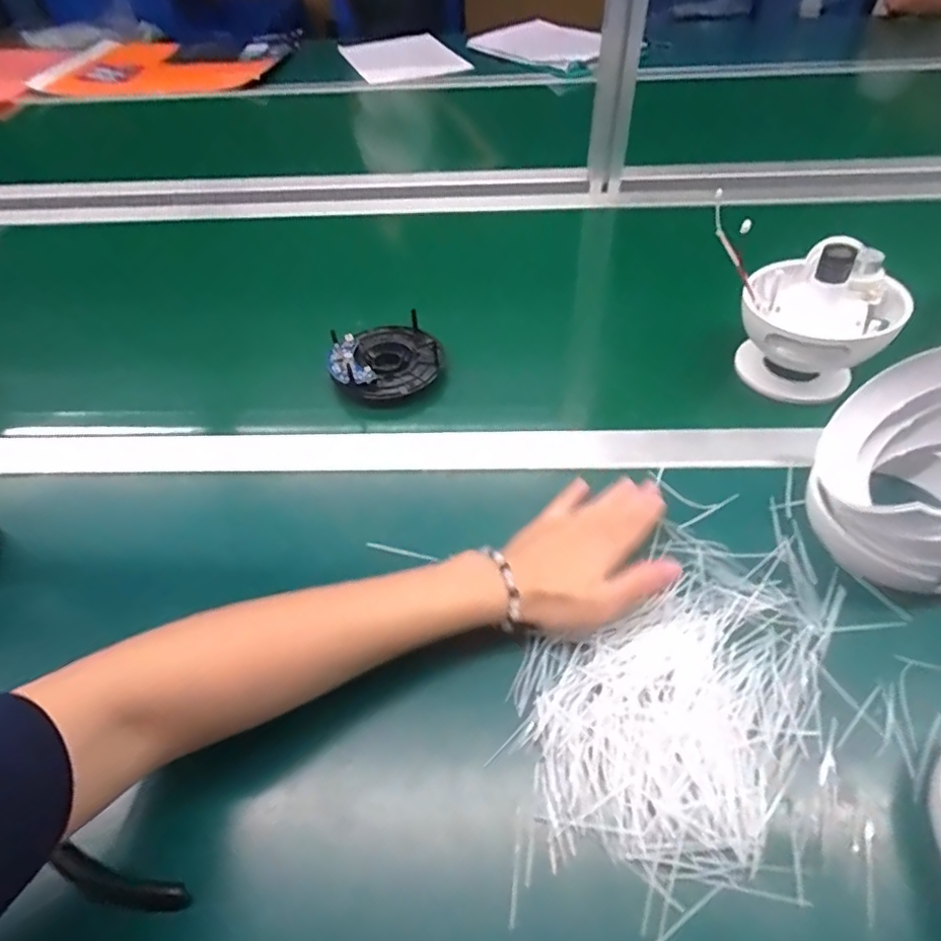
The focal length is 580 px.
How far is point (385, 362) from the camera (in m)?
0.513
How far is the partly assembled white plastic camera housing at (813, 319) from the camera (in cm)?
49.0
